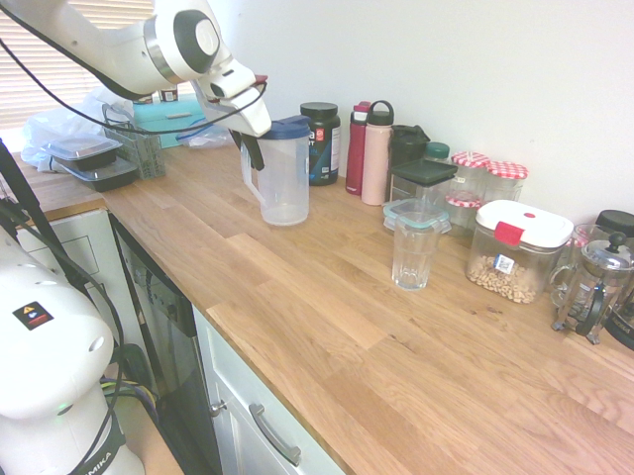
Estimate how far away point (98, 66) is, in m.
0.545
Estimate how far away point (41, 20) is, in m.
0.427
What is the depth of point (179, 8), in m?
0.550
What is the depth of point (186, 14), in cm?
54.1
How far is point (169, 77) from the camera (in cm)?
56.8
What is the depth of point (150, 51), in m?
0.540
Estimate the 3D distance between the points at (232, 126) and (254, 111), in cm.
8.9
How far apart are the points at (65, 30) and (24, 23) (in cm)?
4.4
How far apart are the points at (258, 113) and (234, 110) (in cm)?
5.2
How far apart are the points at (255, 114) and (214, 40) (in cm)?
12.5
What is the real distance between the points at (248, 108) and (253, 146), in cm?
12.2
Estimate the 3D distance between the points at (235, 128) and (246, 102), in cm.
8.6
